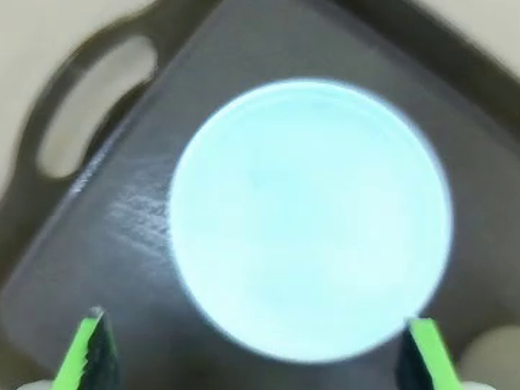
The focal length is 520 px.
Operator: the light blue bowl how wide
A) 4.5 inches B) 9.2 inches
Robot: A
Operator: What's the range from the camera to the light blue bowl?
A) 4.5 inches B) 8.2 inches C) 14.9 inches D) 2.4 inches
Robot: B
